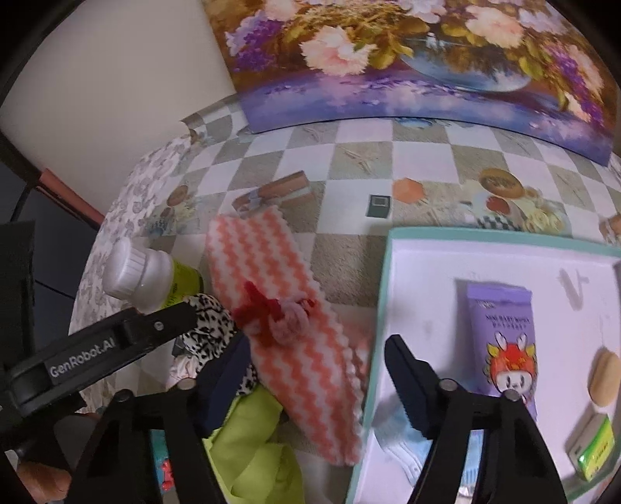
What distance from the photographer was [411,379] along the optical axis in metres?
0.078

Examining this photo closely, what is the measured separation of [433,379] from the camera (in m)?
0.074

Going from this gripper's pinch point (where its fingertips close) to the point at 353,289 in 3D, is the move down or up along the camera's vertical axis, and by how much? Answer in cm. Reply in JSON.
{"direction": "up", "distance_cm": 2.4}

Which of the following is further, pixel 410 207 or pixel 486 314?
pixel 410 207

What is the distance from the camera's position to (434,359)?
14.3 cm

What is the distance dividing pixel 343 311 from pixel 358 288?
0.021m

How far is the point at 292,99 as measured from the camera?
0.838 ft

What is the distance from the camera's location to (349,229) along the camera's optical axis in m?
0.203

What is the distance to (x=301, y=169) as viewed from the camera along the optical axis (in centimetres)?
25.0

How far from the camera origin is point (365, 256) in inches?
7.49

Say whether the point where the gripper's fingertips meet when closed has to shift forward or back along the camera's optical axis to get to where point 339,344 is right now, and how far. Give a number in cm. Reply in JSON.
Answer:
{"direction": "forward", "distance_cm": 3.0}

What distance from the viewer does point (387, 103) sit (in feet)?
0.750

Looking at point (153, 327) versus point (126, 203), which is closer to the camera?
point (153, 327)

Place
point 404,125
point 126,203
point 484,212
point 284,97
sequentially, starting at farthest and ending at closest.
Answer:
point 126,203
point 284,97
point 404,125
point 484,212

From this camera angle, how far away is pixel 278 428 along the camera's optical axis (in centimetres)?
16.0

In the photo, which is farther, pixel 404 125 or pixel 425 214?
pixel 404 125

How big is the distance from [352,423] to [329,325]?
0.235 feet

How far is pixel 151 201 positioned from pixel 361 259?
1.311 ft

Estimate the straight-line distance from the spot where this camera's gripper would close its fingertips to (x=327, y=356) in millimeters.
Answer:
40

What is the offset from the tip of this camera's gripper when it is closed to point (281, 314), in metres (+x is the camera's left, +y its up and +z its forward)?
(0.023, 0.009, 0.026)

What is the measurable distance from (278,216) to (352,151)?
0.111 metres

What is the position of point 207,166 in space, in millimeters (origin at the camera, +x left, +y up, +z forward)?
(171, 169, 324)

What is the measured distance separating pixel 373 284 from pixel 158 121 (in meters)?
0.621

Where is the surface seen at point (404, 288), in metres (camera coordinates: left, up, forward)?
(-0.066, -0.011, 0.167)

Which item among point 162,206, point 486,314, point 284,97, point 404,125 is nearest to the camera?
point 486,314

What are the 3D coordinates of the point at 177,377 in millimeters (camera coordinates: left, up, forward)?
(126, -96, 177)

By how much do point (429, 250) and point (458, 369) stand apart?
9.2 centimetres
